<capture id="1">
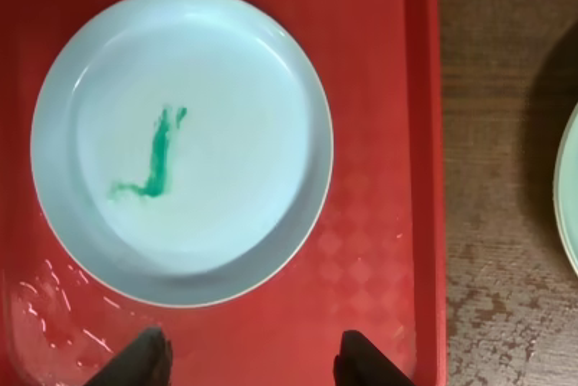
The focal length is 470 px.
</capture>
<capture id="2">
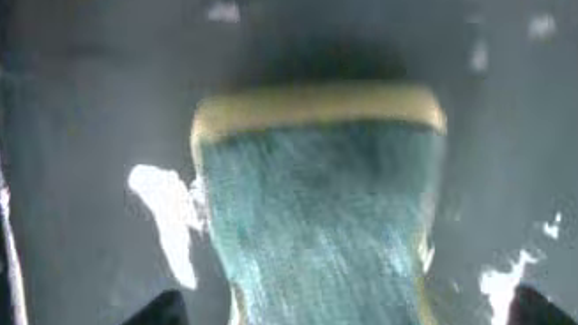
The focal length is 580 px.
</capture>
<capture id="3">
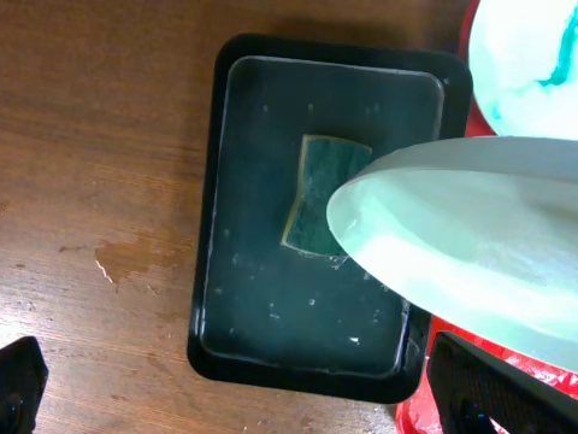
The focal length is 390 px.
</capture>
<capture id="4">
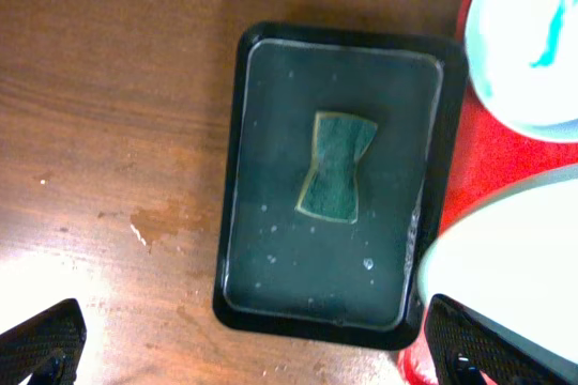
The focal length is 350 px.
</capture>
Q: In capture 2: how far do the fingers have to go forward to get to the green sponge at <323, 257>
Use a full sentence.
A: Along the gripper's pointing direction, the green sponge at <323, 257> lies ahead of the fingertips by 0.8 inches.
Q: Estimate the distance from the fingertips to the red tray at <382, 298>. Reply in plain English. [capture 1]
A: Distance from the fingertips to the red tray at <382, 298>: 7.8 inches.
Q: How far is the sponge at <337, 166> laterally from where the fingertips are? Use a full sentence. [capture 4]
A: The lateral offset of the sponge at <337, 166> from the gripper fingertips is 2.9 inches right.
